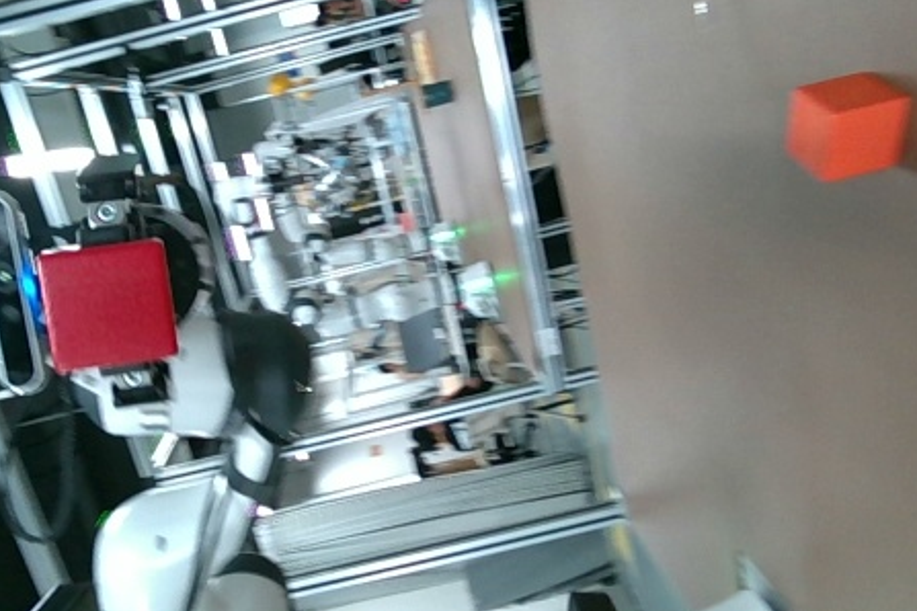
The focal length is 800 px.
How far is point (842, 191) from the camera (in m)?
0.593
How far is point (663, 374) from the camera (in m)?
1.139
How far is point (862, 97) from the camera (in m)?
0.507
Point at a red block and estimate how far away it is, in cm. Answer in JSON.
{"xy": [848, 119], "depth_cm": 50.2}
